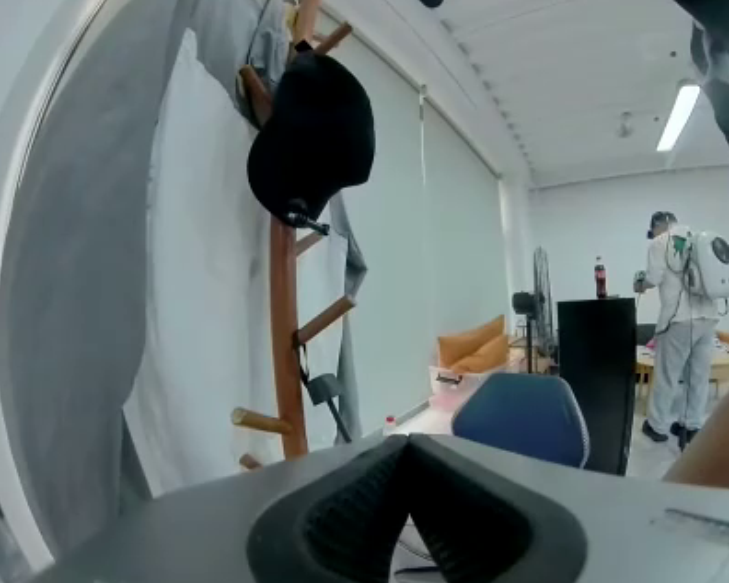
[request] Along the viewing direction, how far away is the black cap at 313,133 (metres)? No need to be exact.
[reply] Its depth is about 0.28 m.
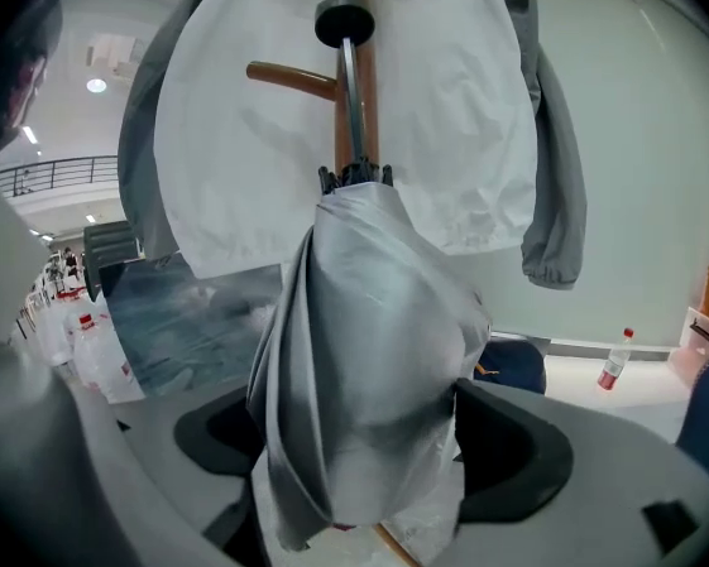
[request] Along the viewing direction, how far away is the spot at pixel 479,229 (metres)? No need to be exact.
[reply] Its depth is about 0.16 m.
